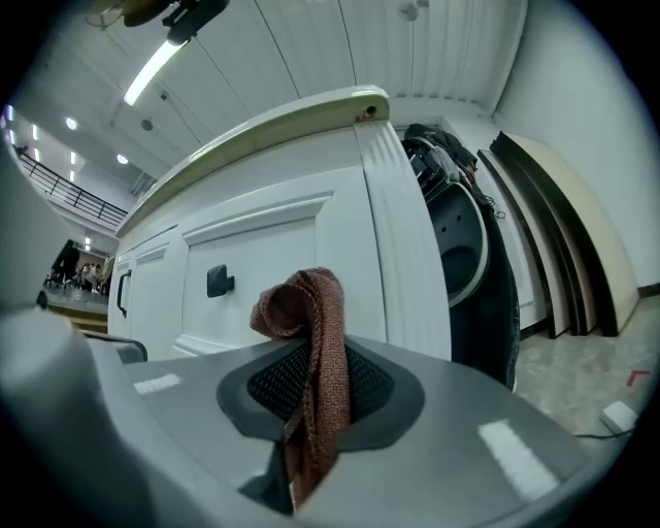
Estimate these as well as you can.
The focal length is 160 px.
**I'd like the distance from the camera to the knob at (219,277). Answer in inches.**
It's about 5.3in away.

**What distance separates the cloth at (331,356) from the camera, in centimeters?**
I'd estimate 8.1cm.

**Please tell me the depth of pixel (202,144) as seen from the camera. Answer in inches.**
Approximately 70.4in.

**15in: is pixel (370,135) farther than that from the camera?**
Nope.

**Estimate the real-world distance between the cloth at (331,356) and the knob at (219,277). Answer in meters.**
Around 0.128m, point to point.

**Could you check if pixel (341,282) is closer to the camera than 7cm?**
Nope.

